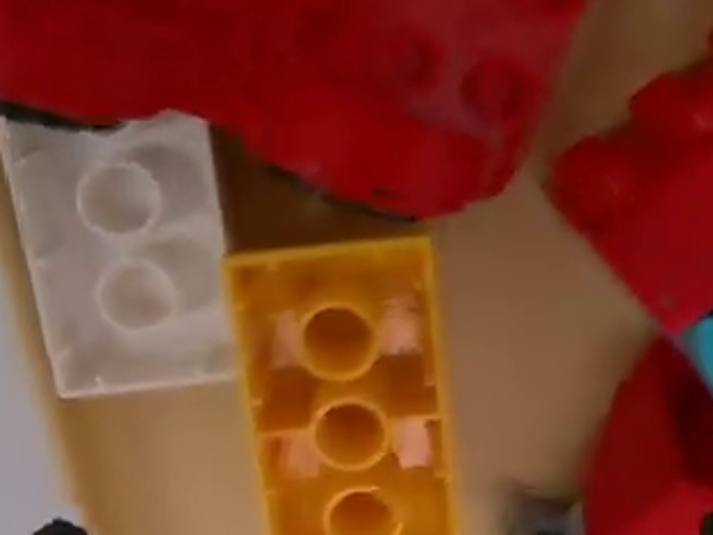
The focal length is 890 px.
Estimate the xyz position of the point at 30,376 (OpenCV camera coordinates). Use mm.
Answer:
(-55, 18, 153)

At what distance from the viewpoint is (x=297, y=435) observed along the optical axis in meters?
0.145

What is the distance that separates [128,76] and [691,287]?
0.083 meters

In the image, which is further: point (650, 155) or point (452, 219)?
point (452, 219)

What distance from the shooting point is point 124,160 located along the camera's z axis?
0.141 m

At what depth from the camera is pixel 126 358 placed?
0.152 meters

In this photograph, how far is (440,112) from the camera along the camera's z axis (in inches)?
4.99

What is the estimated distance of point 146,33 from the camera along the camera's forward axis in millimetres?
112

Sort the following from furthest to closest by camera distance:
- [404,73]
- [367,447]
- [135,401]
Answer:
1. [135,401]
2. [367,447]
3. [404,73]

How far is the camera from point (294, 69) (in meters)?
0.121

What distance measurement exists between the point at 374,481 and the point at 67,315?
0.190 ft

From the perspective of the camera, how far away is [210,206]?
0.463 feet

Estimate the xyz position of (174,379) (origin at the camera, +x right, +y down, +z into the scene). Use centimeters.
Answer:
(-3.0, 1.9, 15.1)

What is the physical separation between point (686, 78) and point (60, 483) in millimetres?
127

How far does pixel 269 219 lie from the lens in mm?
155

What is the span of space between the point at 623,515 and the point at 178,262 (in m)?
0.086

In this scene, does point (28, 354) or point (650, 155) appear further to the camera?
point (28, 354)

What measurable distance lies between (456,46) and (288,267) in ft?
0.139

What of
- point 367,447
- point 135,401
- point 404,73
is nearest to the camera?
point 404,73

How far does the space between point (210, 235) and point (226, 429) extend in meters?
0.043

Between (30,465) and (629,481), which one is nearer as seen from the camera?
(629,481)

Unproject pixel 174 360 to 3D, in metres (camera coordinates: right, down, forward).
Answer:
(-0.031, 0.016, 0.152)

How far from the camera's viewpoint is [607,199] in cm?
12.9
